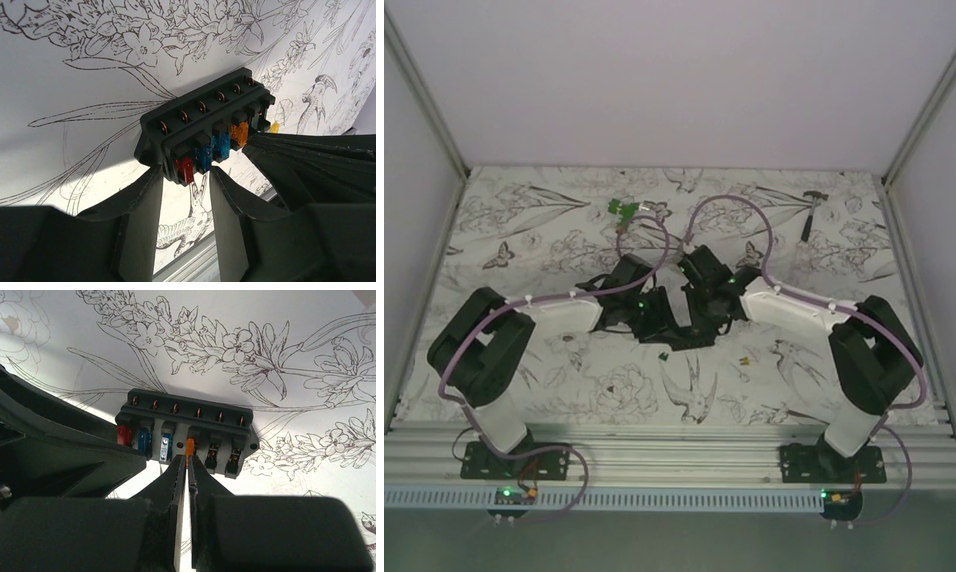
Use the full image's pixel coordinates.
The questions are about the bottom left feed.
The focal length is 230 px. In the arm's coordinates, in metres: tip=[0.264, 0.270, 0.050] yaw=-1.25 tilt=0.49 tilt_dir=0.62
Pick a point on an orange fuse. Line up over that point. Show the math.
Orange fuse: pixel (189, 446)
Going straight down, the gripper lands at: (185, 449)
Offset right in the image ≈ 0.004 m
Offset up in the image ≈ 0.007 m
Image right, in the arm's axes = (cos(yaw), sin(yaw)) = (cos(-1.25), sin(-1.25)) = (0.315, -0.949)
Image up, in the arm's axes = (-sin(yaw), cos(yaw)) = (0.949, 0.315)
Move = offset right * image right + offset up * image up = 0.004 * (0.315, -0.949) + 0.007 * (0.949, 0.315) = (0.008, -0.002) m
New position = tip + move = (0.264, 0.270) + (0.008, -0.002) = (0.272, 0.268) m
Length of the move = sqrt(0.008^2 + (-0.002)^2) = 0.008 m
Already lined up (within 0.02 m)? 0.008 < 0.02, so yes
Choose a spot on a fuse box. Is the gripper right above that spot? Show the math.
Fuse box: pixel (188, 422)
Going straight down, the gripper lands at: (185, 449)
Offset right in the image ≈ 0.003 m
Offset up in the image ≈ 0.020 m
Image right, in the arm's axes = (cos(yaw), sin(yaw)) = (cos(-1.25), sin(-1.25)) = (0.315, -0.949)
Image up, in the arm's axes = (-sin(yaw), cos(yaw)) = (0.949, 0.315)
Move = offset right * image right + offset up * image up = 0.003 * (0.315, -0.949) + 0.020 * (0.949, 0.315) = (0.020, 0.003) m
New position = tip + move = (0.264, 0.270) + (0.020, 0.003) = (0.284, 0.273) m
Length of the move = sqrt(0.020^2 + 0.003^2) = 0.02022 m
Lined up (within 0.02 m)? 0.02022 >= 0.02, so no
